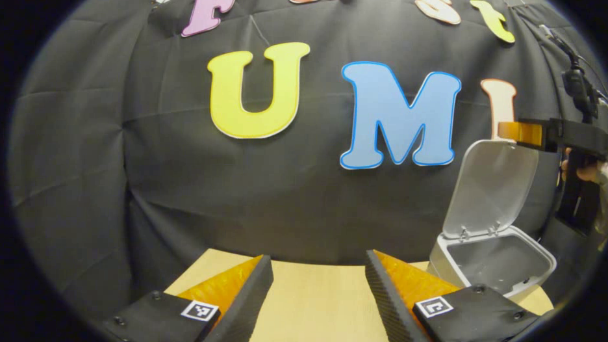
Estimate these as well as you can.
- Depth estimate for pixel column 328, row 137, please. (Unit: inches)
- 21.1 in.
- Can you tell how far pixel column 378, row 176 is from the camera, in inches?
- 21.2 in.
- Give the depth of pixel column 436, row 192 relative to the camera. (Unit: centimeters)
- 52.5 cm.
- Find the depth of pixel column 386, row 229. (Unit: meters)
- 0.562 m.
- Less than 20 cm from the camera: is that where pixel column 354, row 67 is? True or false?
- False.
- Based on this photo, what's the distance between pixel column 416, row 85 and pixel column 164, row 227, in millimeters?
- 1084 mm.
